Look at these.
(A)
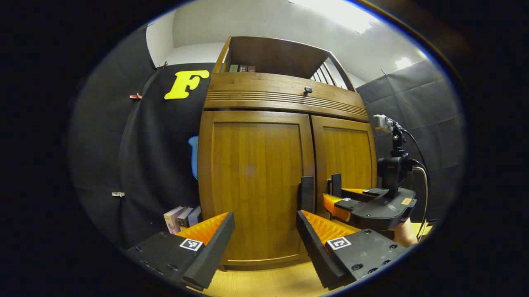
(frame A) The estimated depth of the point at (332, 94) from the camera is 37.6 cm.
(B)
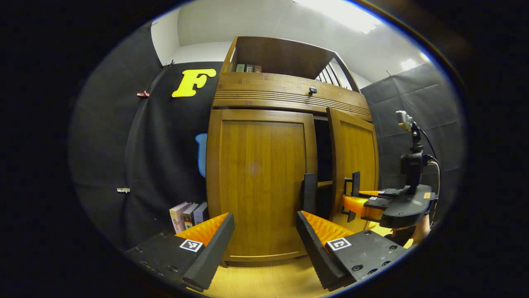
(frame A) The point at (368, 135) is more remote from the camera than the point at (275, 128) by 4.8 cm.
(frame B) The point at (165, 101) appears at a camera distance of 66.2 cm.
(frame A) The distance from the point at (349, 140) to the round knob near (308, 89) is 22.1 cm.
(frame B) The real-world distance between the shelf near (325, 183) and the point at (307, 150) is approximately 11.5 cm.
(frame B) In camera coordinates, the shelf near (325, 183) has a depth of 32.1 cm.
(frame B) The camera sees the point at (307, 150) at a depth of 33.1 cm.
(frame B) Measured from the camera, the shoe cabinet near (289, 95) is 35.1 cm away.
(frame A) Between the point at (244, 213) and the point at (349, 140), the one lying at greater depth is the point at (349, 140).
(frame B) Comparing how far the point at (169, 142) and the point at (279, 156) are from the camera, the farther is the point at (169, 142).
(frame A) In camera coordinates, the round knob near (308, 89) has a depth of 33.5 cm.
